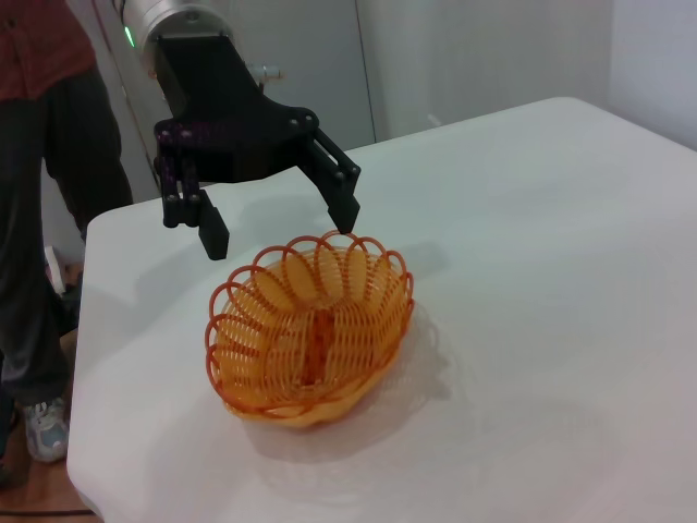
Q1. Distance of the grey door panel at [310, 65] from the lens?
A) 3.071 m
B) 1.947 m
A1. B)

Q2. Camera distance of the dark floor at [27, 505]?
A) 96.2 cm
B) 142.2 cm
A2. B)

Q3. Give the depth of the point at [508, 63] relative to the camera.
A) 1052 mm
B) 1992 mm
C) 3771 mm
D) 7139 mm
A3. A)

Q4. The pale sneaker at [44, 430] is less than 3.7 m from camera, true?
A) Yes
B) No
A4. A)

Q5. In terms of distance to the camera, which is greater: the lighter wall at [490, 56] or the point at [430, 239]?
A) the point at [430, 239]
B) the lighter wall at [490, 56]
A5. B)

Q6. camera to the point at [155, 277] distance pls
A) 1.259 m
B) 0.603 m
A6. B)

